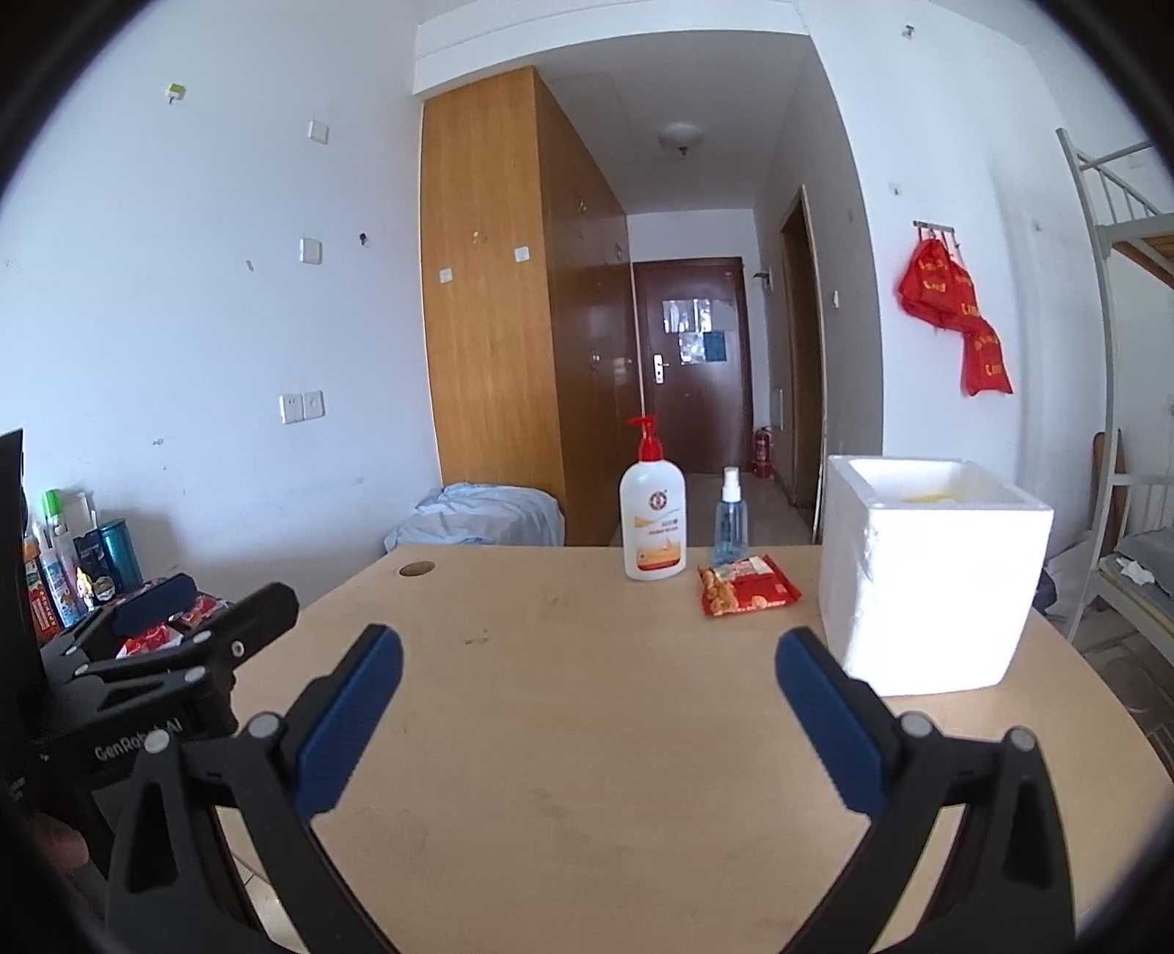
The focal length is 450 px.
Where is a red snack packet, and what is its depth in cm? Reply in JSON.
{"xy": [748, 585], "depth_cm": 46.3}
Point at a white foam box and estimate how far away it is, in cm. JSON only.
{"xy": [932, 565], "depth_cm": 24.2}
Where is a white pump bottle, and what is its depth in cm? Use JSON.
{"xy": [652, 521], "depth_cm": 52.3}
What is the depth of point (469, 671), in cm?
39.3
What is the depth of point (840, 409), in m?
1.871
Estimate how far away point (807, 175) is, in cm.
166.8
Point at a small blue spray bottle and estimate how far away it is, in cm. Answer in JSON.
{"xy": [731, 529], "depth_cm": 54.0}
